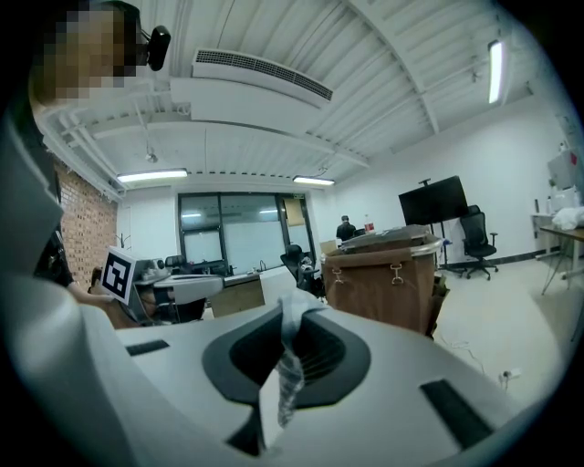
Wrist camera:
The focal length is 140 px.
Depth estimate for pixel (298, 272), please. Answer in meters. That's 1.900 meters.
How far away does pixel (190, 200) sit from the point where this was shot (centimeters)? Approximately 289.2 centimeters.
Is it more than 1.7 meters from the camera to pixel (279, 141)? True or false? true
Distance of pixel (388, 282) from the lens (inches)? Estimated at 12.9 inches.
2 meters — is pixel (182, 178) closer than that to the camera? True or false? false
